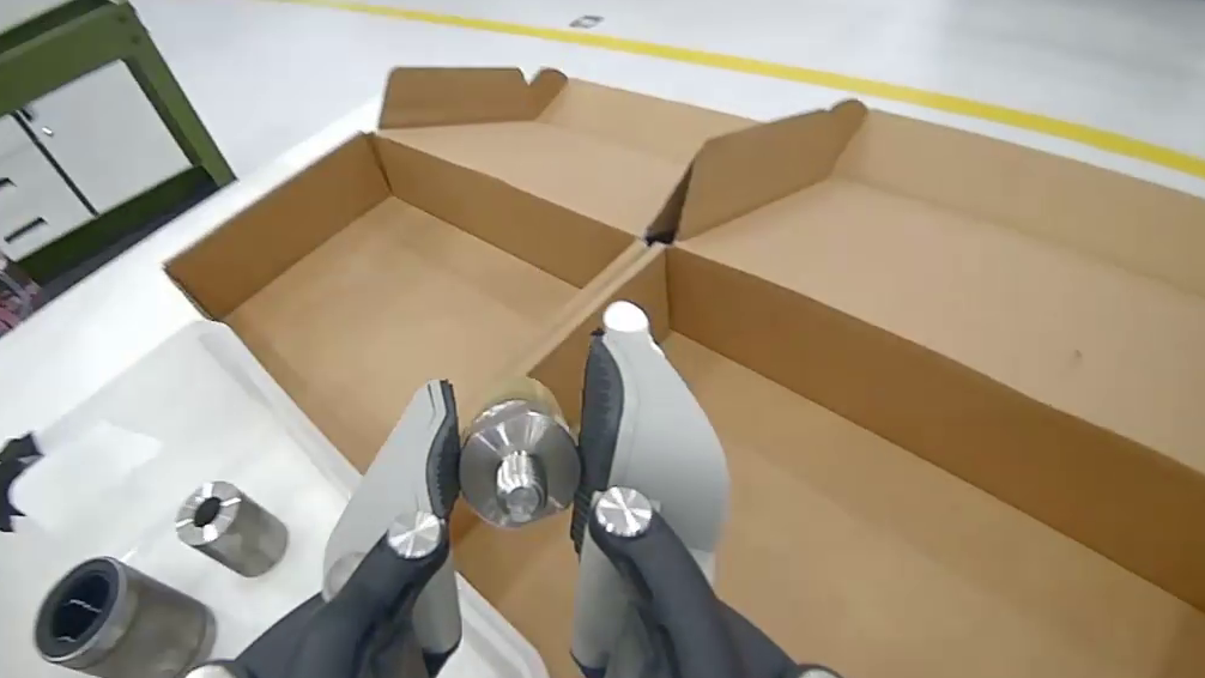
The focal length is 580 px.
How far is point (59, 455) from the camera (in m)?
0.311
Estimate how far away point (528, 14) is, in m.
2.511
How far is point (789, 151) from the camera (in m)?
0.376
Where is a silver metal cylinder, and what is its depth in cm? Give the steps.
Position in the image: (220, 519)
Endpoints: (184, 500), (281, 555)
Apparent span = √((281 − 184)² + (555 − 500)²) = 112 px
Actual span ≈ 6.0 cm
Distance from the camera = focal length × actual span ÷ apparent span = 580 × 6.0 ÷ 112 = 31.1 cm
